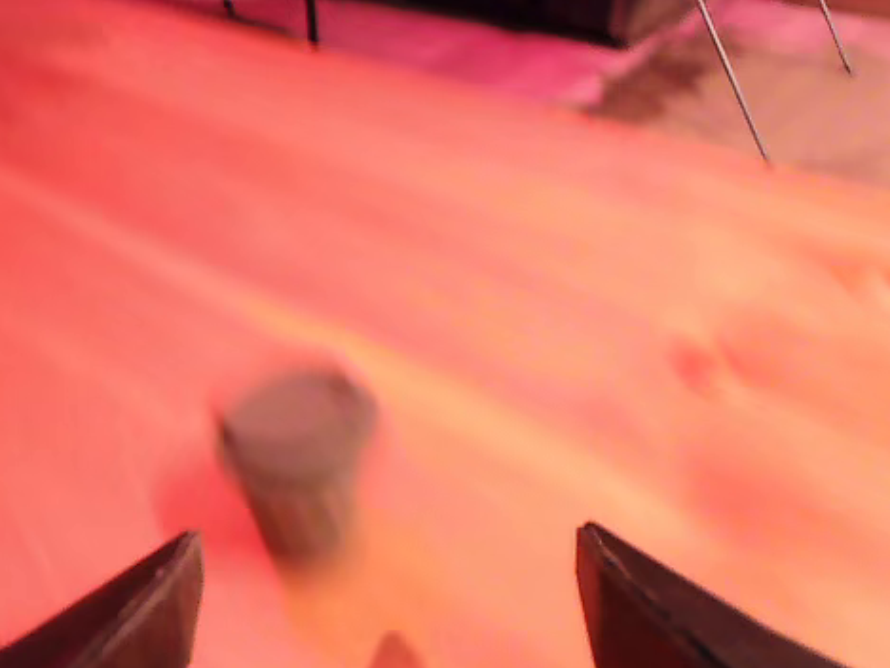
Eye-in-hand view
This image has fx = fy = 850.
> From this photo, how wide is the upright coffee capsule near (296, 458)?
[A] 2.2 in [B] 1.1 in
B
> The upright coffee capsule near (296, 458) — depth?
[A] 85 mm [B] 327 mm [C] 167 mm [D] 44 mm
C
